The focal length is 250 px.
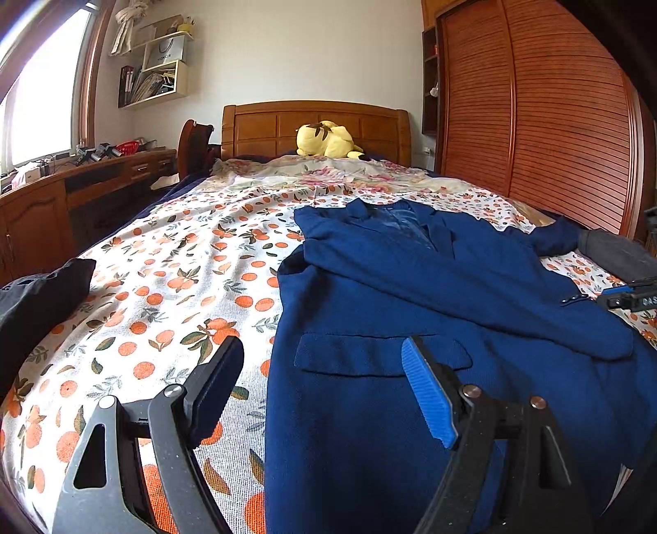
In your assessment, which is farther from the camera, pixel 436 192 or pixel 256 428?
pixel 436 192

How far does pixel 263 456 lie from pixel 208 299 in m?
0.178

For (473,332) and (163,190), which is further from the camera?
(163,190)

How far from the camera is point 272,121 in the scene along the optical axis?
1.480 metres

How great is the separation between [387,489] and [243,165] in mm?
1528

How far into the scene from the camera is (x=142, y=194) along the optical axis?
1153 mm

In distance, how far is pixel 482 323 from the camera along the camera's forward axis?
19.4 cm

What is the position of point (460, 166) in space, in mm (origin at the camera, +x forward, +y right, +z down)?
(1256, 815, -657)

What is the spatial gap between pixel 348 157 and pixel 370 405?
1.528m

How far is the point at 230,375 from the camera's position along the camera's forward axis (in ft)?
0.290

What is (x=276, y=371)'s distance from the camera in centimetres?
13.9

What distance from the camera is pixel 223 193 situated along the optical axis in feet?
2.476

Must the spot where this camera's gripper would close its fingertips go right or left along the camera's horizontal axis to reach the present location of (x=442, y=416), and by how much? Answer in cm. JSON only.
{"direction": "right", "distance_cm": 3.8}

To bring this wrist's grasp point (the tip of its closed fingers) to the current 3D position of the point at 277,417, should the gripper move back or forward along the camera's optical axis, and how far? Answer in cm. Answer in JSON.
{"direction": "back", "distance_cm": 2.0}

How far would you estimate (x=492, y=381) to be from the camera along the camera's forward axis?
0.129 m

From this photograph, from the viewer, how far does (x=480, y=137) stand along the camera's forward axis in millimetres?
1016

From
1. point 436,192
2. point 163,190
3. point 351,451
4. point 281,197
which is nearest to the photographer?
point 351,451

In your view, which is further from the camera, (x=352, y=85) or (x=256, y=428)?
(x=352, y=85)

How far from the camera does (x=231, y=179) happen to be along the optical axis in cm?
101.2

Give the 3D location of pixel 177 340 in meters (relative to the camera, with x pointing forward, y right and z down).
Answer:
(0.182, -0.123, 0.054)

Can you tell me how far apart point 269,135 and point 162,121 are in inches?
35.67

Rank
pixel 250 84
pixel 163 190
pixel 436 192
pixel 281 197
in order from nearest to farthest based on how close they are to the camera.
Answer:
pixel 281 197, pixel 436 192, pixel 163 190, pixel 250 84

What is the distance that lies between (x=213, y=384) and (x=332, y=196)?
66.9cm

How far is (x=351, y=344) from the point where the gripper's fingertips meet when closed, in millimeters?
42

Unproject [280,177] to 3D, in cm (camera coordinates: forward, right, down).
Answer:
(107.6, -19.7, -45.1)

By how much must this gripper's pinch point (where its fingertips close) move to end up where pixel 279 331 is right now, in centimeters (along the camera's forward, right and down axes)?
(4.6, -3.2, 0.5)

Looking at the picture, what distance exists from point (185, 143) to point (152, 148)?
0.950 m
